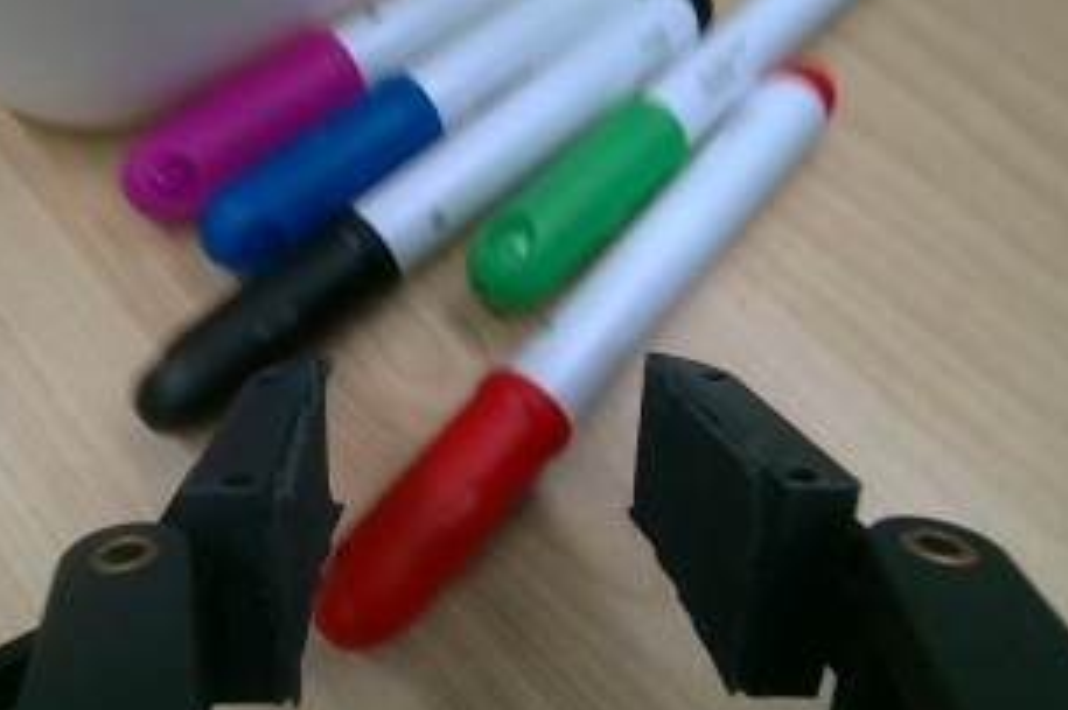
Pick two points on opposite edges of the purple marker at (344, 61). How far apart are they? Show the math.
Actual span ≈ 1.4 cm
Endpoints: (322, 30), (364, 90)
Span in pixels = √((364 − 322)² + (90 − 30)²) = 73 px
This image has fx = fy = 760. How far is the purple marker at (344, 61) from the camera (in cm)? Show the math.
Distance from the camera = focal length × actual span ÷ span in pixels = 760 × 1.4 ÷ 73 = 14.6 cm
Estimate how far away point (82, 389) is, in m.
0.130
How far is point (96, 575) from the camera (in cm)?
6.2
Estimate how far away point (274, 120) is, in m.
0.135
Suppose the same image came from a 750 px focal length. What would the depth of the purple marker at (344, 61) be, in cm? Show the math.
Distance from the camera = focal length × actual span ÷ span in pixels = 750 × 1.4 ÷ 73 = 14.4 cm
